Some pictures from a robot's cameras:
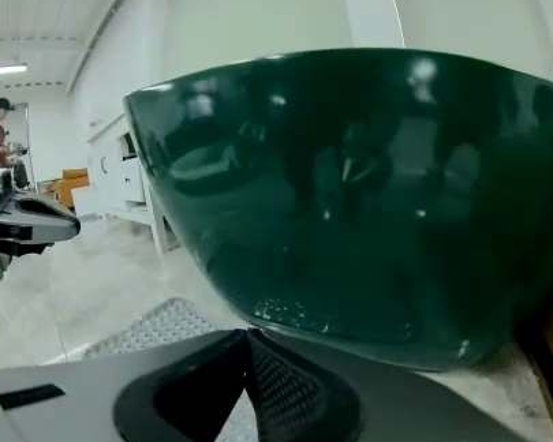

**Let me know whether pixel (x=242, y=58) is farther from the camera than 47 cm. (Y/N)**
Y

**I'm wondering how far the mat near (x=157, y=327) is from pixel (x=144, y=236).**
~97.9 cm

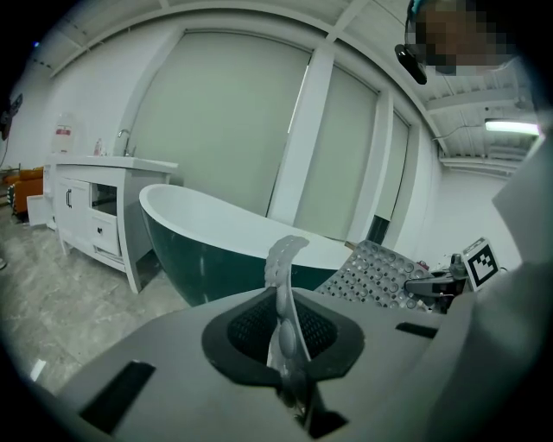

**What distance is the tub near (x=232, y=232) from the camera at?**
~88.0 cm

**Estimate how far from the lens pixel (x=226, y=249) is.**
~33.0 cm

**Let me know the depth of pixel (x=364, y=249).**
~32.7 cm

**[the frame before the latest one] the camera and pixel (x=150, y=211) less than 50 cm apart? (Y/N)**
N

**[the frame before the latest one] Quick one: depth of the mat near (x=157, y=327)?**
~46.1 cm

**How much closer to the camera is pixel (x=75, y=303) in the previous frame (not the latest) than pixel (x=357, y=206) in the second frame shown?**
85.9 cm

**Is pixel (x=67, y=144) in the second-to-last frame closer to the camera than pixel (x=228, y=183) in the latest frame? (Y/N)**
N

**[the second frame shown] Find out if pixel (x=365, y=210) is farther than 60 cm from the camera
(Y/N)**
Y

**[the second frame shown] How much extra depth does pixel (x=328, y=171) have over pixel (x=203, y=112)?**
~38.5 cm

